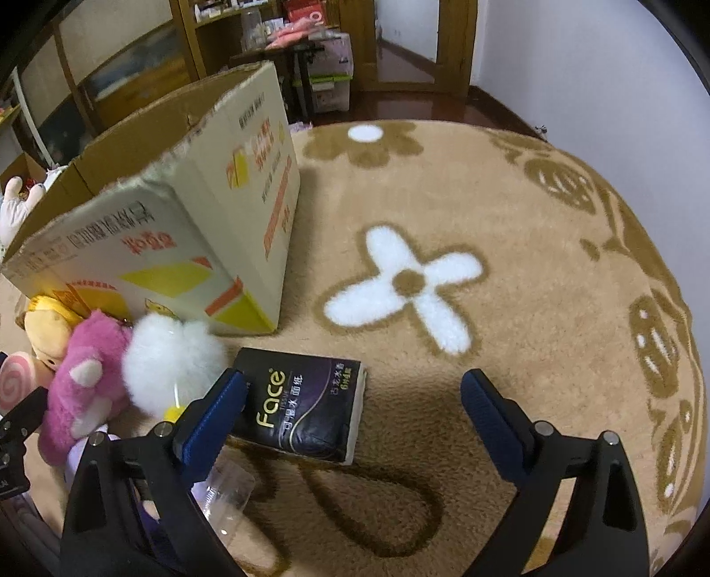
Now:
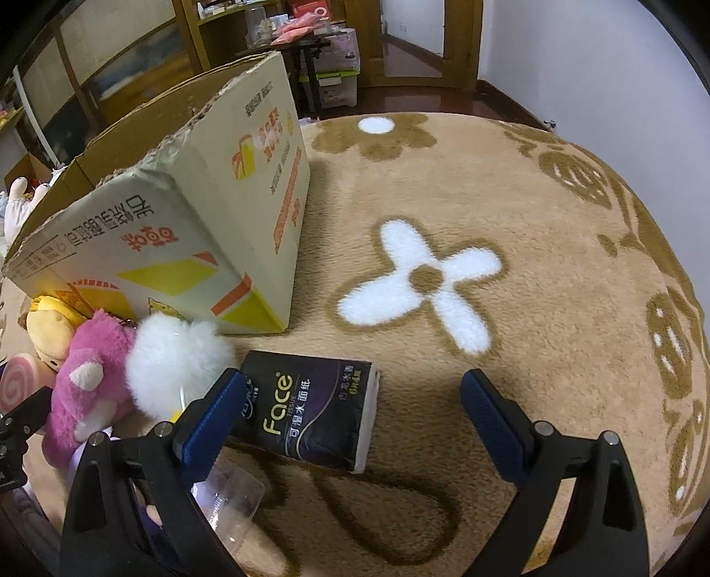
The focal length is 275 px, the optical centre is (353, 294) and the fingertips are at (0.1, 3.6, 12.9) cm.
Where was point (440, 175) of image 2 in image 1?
[427, 183]
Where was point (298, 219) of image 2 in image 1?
[288, 226]
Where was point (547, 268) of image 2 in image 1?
[528, 272]
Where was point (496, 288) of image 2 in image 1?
[476, 291]
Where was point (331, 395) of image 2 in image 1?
[323, 391]
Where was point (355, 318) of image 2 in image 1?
[341, 319]
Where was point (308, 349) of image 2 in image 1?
[298, 348]
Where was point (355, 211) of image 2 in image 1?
[342, 218]
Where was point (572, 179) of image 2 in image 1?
[557, 185]
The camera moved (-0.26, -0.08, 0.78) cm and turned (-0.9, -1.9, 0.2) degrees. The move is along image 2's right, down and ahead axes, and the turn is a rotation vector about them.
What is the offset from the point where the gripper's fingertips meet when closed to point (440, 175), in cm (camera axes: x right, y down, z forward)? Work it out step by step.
Match in image 1: (427, 183)
Lens distortion: too large to triangulate
Depth ≈ 18.6 cm
Right of the camera ≈ 6.6 cm
Down from the camera ≈ -9.0 cm
Offset = (right, down, depth) − fingertips = (6.6, -9.0, 18.6) − (0.1, 3.6, 12.9) = (6.5, -12.6, 5.7) cm
Between the fingers? no
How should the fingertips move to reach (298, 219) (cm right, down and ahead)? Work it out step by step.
Match in image 1: (288, 226)
Lens distortion: small
With the camera's turn undone = (288, 226) rotated by (0.9, 1.9, -0.2) degrees = (297, 222)
Shift in y = 222 − 219 = 3 px, too small to triangulate
Depth ≈ 16.7 cm
Right of the camera ≈ -3.5 cm
Down from the camera ≈ -4.7 cm
Offset = (right, down, depth) − fingertips = (-3.5, -4.7, 16.7) − (0.1, 3.6, 12.9) = (-3.6, -8.3, 3.8) cm
Between the fingers? no
